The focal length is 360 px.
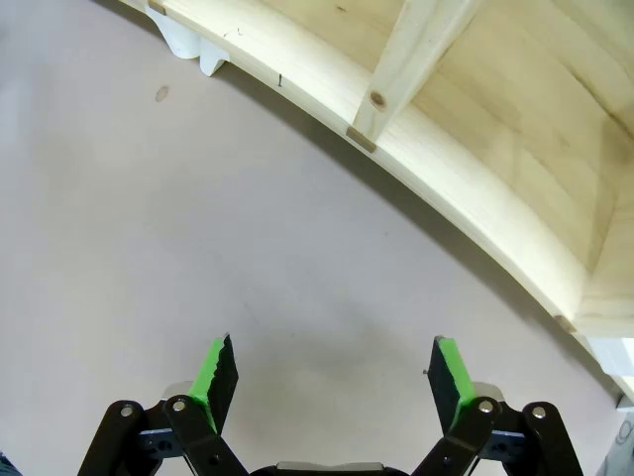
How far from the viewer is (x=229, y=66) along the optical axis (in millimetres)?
274

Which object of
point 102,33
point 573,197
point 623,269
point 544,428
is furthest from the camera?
point 102,33

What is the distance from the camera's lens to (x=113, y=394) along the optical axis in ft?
0.733

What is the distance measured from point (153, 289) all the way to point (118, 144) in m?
0.122

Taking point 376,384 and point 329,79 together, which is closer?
point 329,79

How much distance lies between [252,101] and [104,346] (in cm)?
22.3

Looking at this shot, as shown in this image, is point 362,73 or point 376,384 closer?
point 362,73

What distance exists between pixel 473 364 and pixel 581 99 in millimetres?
241

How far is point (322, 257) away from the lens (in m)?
0.258

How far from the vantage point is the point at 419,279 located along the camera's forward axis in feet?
0.866

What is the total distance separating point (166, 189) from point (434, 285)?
0.707 ft

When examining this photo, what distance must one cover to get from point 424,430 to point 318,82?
260 millimetres

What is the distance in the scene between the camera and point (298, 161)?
0.878ft

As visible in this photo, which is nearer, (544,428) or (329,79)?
(544,428)

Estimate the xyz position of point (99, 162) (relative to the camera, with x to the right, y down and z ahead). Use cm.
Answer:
(-17.7, -6.8, 24.9)

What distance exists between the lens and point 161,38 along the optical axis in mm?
273

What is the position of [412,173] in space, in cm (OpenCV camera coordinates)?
(5.6, -4.3, 20.3)

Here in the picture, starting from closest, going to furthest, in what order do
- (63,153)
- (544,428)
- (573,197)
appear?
(544,428) → (573,197) → (63,153)

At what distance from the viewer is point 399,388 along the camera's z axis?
0.818ft

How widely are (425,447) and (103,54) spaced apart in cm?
44.7

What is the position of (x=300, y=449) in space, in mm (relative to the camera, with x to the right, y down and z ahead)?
(-12, 148, 234)

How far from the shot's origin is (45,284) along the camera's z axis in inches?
8.99

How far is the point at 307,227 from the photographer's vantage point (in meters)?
0.261
